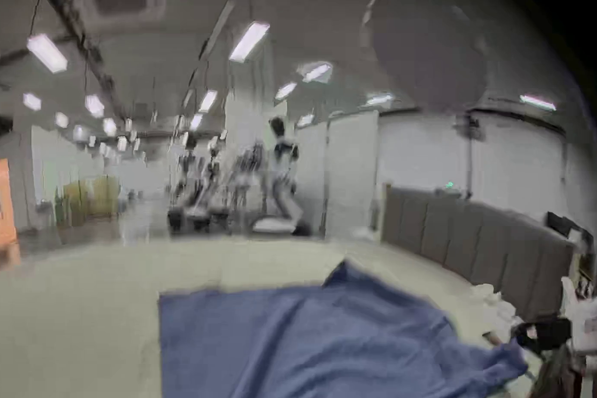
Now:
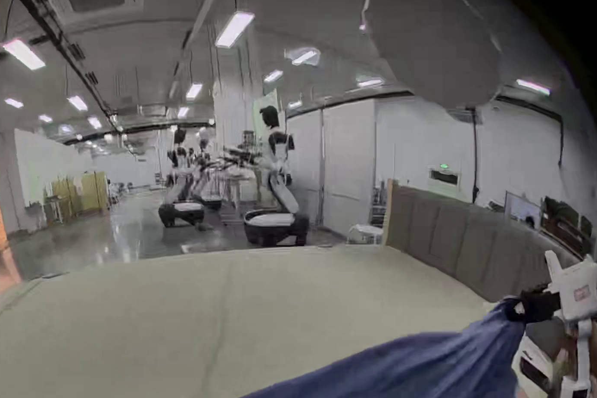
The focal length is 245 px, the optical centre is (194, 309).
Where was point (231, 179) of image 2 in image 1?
[239, 188]
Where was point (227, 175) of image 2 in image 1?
[234, 186]
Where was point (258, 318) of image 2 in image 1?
[250, 278]
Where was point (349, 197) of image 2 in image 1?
[351, 209]
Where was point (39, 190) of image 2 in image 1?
[51, 190]
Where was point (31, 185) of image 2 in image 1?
[43, 185]
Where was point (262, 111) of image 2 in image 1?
[271, 121]
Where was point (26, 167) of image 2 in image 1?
[40, 166]
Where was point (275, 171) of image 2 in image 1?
[279, 178]
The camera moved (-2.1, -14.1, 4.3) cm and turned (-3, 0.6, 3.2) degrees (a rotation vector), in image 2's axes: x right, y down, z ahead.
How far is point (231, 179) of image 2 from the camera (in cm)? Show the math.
Same point in image 1: (239, 188)
Lens distortion: too large to triangulate
Depth by eye ~ 348.9 cm
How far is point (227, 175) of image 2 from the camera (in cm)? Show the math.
Same point in image 1: (234, 186)
Lens distortion: too large to triangulate
Depth by eye ~ 358.9 cm
